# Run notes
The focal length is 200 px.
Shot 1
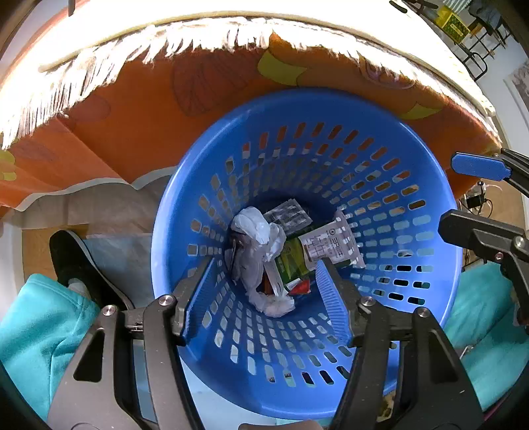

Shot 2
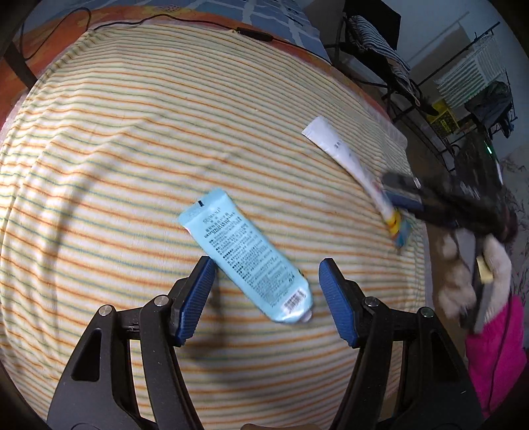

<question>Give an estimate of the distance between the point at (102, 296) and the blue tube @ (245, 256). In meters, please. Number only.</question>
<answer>0.095</answer>
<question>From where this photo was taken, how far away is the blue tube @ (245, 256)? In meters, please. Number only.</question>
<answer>0.123</answer>
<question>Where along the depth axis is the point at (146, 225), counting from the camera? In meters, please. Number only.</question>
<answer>0.109</answer>
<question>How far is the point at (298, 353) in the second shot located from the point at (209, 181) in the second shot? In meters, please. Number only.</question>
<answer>0.143</answer>
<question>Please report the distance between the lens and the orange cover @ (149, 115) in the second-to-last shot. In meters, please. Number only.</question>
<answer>0.109</answer>
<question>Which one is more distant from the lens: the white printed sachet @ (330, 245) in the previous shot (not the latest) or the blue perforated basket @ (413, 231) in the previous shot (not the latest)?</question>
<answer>white printed sachet</answer>
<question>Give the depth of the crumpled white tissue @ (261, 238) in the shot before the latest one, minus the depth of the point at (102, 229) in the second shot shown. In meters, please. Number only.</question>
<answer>0.181</answer>
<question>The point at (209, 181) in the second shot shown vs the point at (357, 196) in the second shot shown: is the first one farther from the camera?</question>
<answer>nope</answer>
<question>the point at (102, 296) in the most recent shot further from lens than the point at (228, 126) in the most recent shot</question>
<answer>nope</answer>
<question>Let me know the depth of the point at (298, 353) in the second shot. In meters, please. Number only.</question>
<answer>0.124</answer>
